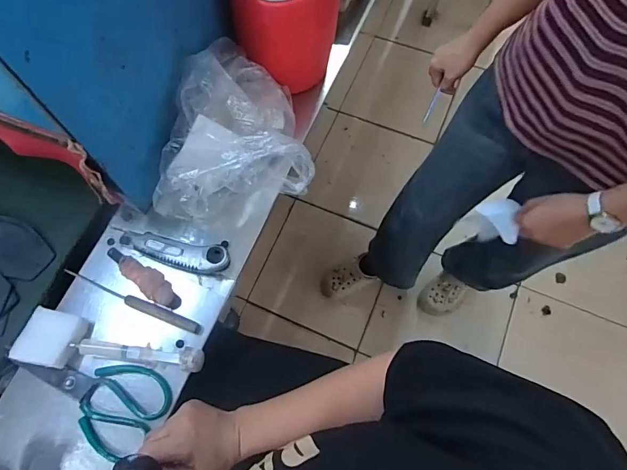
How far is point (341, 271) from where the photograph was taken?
1.335 m

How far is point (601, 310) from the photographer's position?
139.7 centimetres

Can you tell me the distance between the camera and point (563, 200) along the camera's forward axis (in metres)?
0.576

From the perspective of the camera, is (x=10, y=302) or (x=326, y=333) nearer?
(x=10, y=302)

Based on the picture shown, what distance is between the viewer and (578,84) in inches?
19.02

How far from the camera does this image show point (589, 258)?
1.430 meters

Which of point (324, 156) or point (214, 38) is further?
point (324, 156)

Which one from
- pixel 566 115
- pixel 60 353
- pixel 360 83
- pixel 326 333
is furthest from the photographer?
pixel 360 83

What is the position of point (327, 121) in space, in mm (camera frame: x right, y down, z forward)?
(48, -426, 1555)

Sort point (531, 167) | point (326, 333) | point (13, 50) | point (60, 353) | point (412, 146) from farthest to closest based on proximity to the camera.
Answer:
point (412, 146)
point (326, 333)
point (531, 167)
point (60, 353)
point (13, 50)

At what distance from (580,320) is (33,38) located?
157.9 cm

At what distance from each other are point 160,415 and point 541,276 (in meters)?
1.334

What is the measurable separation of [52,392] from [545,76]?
2.338 ft

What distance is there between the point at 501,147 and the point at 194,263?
507 mm

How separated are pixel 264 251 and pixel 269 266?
0.175 ft

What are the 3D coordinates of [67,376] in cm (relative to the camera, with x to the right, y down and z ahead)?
(-30.0, 17.2, 48.0)

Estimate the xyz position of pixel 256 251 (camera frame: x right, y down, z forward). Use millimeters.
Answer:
(-198, 56, 1402)

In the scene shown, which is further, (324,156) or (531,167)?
(324,156)

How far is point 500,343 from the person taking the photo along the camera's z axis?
4.467ft

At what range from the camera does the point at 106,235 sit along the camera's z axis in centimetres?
54.9

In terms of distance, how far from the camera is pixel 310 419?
1.481 feet

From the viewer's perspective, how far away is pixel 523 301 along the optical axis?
4.577 ft
